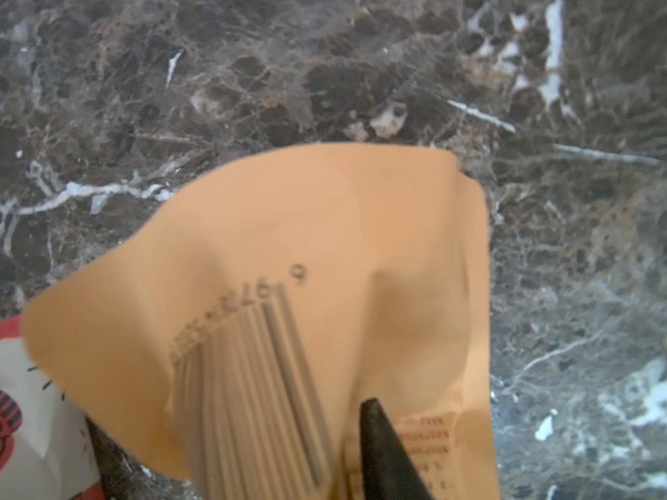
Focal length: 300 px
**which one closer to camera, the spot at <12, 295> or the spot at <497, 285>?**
spot at <497, 285>

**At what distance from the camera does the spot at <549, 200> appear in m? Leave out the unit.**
0.132

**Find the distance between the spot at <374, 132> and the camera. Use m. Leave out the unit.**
0.138

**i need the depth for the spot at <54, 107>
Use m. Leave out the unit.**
0.154

